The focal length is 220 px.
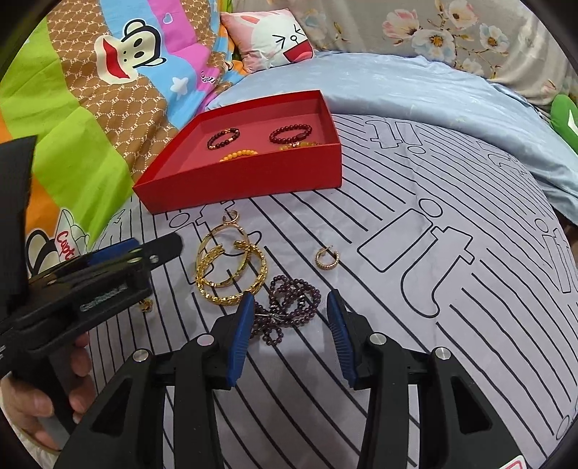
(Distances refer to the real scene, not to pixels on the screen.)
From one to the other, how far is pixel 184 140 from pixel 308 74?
16.27 inches

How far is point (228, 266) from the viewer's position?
7.15 inches

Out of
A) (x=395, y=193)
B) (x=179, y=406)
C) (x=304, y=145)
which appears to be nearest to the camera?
(x=179, y=406)

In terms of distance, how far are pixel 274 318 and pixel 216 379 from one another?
0.08 meters

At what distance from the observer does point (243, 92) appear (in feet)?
1.45

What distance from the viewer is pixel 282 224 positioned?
0.20 m

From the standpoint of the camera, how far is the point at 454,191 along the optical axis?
0.19 m

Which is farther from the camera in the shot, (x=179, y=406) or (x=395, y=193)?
(x=395, y=193)

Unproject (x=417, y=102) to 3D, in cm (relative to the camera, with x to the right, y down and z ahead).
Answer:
(22.9, -25.3, 29.7)

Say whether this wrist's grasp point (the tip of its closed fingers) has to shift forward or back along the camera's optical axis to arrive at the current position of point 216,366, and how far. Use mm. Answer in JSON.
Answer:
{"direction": "back", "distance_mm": 61}

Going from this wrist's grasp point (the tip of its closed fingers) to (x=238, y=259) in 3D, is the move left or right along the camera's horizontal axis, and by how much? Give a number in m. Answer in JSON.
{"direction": "left", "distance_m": 0.044}

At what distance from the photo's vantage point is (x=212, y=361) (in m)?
0.07

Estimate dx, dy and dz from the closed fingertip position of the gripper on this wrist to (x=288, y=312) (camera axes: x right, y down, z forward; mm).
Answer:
(-2, 11, 18)

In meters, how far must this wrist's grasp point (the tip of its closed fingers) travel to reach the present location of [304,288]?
0.03

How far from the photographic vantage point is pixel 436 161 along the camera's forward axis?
0.23 metres

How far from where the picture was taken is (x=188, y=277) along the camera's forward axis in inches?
7.16

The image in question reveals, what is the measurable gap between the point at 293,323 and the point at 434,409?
4.18 inches

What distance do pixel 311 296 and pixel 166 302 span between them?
12.5cm

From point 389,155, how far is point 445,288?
0.18 m

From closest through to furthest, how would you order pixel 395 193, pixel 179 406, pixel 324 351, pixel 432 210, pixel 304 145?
pixel 179 406 < pixel 324 351 < pixel 432 210 < pixel 395 193 < pixel 304 145

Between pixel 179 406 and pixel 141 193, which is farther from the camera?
pixel 141 193

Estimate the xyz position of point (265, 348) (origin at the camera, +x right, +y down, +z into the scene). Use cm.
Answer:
(-1.6, 7.0, 13.5)

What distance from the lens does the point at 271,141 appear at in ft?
1.02

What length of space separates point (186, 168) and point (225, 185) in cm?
14.6

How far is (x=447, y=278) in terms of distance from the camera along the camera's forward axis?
0.451 feet

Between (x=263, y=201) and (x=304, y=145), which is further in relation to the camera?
(x=304, y=145)

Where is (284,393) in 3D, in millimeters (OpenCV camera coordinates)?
(-3, 92, 115)
